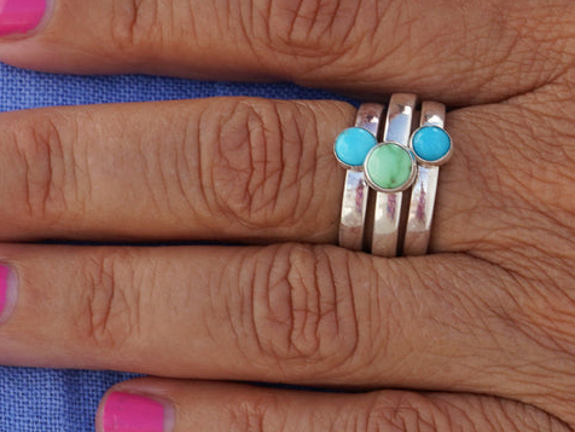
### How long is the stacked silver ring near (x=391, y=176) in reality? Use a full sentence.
The maximum extent of the stacked silver ring near (x=391, y=176) is roughly 0.020 m.

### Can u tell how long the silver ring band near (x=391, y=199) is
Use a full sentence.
Measured end to end, the silver ring band near (x=391, y=199) is approximately 0.020 m.

